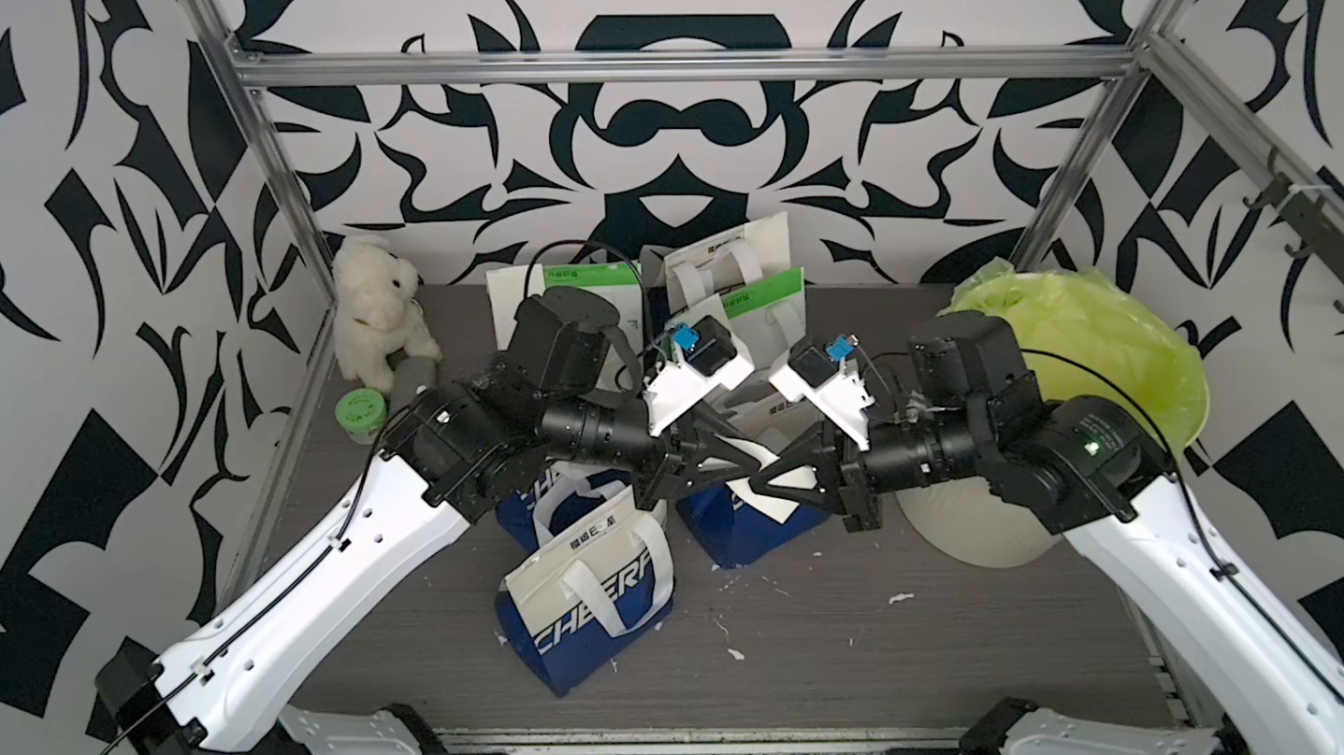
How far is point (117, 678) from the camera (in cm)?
39.6
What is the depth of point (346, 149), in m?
1.07
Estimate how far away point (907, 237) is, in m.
1.21
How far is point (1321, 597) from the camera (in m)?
0.71
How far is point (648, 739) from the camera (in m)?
0.80
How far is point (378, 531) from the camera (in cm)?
42.5
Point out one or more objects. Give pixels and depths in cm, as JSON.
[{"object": "white plush bear toy", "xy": [379, 312], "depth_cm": 97.9}]
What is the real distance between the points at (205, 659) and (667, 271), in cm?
64.2
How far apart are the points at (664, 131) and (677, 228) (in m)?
0.17
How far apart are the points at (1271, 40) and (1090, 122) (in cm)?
26.4
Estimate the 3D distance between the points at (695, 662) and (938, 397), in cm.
49.7
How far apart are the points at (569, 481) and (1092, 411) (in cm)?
52.3
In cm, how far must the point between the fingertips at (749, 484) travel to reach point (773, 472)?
3.0
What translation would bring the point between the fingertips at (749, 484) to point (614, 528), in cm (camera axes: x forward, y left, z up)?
9.6, 11.9, -6.0
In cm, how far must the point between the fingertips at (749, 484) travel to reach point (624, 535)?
17.2
